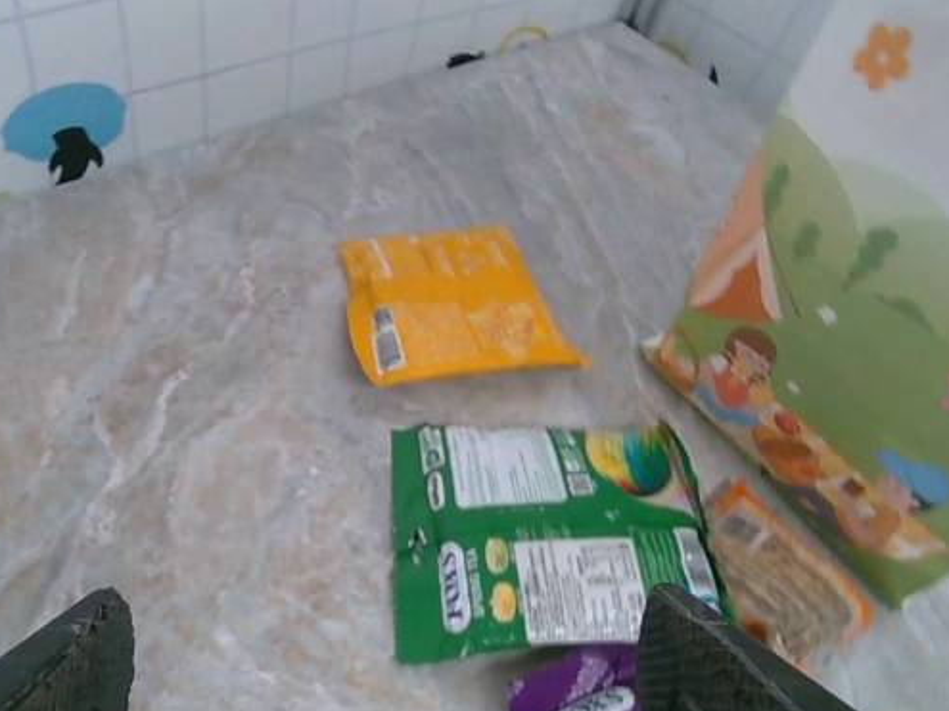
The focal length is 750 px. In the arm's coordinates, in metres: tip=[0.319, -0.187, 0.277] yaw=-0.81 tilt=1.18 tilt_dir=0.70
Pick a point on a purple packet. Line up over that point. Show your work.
Purple packet: pixel (576, 710)
Where the gripper would land: below the image
Error right in the image ≈ 0.120 m
Error up in the image ≈ 0.061 m
Image right, in the arm's axes = (cos(yaw), sin(yaw)) = (cos(-0.81), sin(-0.81)) = (0.689, -0.724)
Image up, in the arm's axes = (-sin(yaw), cos(yaw)) = (0.724, 0.689)
Move = error right × image right + error up × image up = 0.120 × (0.689, -0.724) + 0.061 × (0.724, 0.689) = (0.127, -0.045) m
New position = tip + move = (0.319, -0.187) + (0.127, -0.045) = (0.446, -0.232) m
Length of the move = √(0.127² + (-0.045)²) = 0.135 m
Already lined up (within 0.02 m)? 0.135 ≥ 0.02, so no
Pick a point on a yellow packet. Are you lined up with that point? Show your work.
Yellow packet: pixel (443, 305)
Where the gripper would land: below the image
Error right in the image ≈ 0.070 m
Error up in the image ≈ 0.297 m
Image right, in the arm's axes = (cos(yaw), sin(yaw)) = (cos(-0.81), sin(-0.81)) = (0.689, -0.724)
Image up, in the arm's axes = (-sin(yaw), cos(yaw)) = (0.724, 0.689)
Move = error right × image right + error up × image up = 0.070 × (0.689, -0.724) + 0.297 × (0.724, 0.689) = (0.263, 0.154) m
New position = tip + move = (0.319, -0.187) + (0.263, 0.154) = (0.582, -0.033) m
Length of the move = √(0.263² + 0.154²) = 0.305 m
Lined up (within 0.02 m)? 0.305 ≥ 0.02, so no
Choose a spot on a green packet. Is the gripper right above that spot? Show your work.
Green packet: pixel (537, 535)
Where the gripper would land: below the image
Error right in the image ≈ 0.110 m
Error up in the image ≈ 0.141 m
Image right, in the arm's axes = (cos(yaw), sin(yaw)) = (cos(-0.81), sin(-0.81)) = (0.689, -0.724)
Image up, in the arm's axes = (-sin(yaw), cos(yaw)) = (0.724, 0.689)
Move = error right × image right + error up × image up = 0.110 × (0.689, -0.724) + 0.141 × (0.724, 0.689) = (0.178, 0.018) m
New position = tip + move = (0.319, -0.187) + (0.178, 0.018) = (0.497, -0.169) m
Length of the move = √(0.178² + 0.018²) = 0.179 m
Lined up (within 0.02 m)? 0.179 ≥ 0.02, so no
